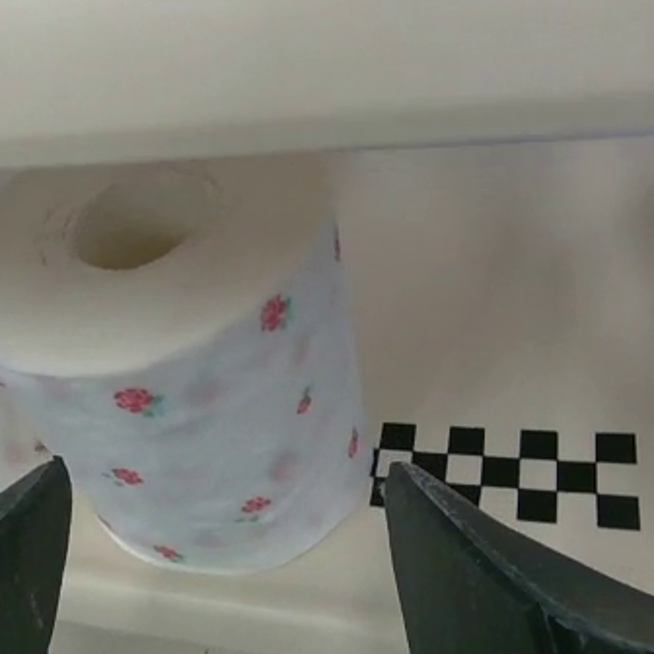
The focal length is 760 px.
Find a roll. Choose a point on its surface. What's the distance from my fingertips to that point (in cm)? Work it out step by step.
Where the fingertips would meet: pixel (228, 483), depth ≈ 14.9 cm
Roll: pixel (152, 308), depth ≈ 18.5 cm
Forward = object depth − fingertip depth = 18.5 − 14.9 = 3.6 cm
Right of the fingertips ≈ -1.9 cm
Down from the fingertips ≈ -3.7 cm
Total distance = √(forward² + right² + down²) = √(3.6² + (-1.9)² + (-3.7)²) = 5.5 cm
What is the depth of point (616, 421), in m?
0.261
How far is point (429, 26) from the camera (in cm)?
7.8
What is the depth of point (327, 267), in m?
0.200
